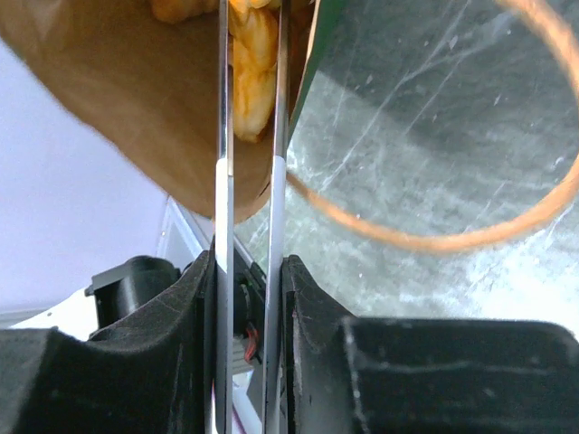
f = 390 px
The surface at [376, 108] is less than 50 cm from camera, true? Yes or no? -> yes
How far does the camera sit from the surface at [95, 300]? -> 33.0 cm
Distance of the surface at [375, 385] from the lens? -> 3.2 cm
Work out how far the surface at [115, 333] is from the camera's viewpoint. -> 7.5 cm
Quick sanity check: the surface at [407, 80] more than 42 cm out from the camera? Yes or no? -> no
